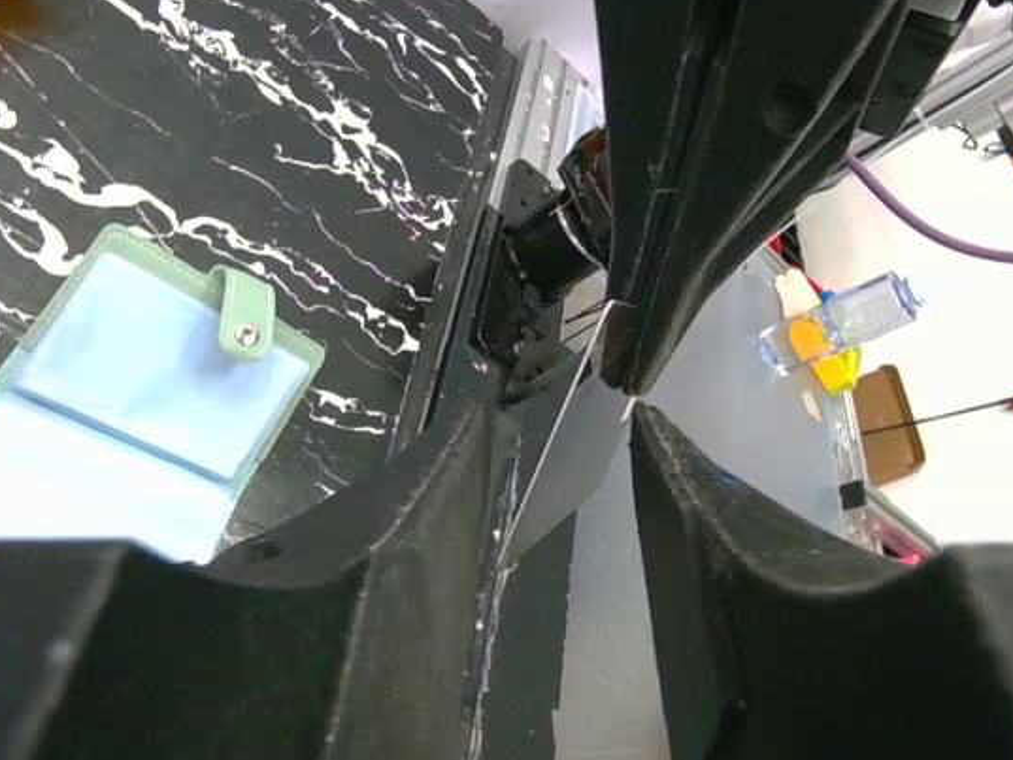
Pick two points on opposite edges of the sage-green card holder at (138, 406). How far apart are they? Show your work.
Actual size ≈ 10.2 cm
Edge pixels: (17, 350), (248, 482)
Size in the image = √((248 − 17)² + (482 − 350)²) = 266 px
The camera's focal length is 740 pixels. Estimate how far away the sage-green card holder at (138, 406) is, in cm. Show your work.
Depth = focal length × actual size / size in the image = 740 × 10.2 / 266 = 28.4 cm
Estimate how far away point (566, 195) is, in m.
0.506
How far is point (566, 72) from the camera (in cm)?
74.4
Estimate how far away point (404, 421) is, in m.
0.420
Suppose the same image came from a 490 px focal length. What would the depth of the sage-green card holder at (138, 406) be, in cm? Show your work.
Depth = focal length × actual size / size in the image = 490 × 10.2 / 266 = 18.8 cm
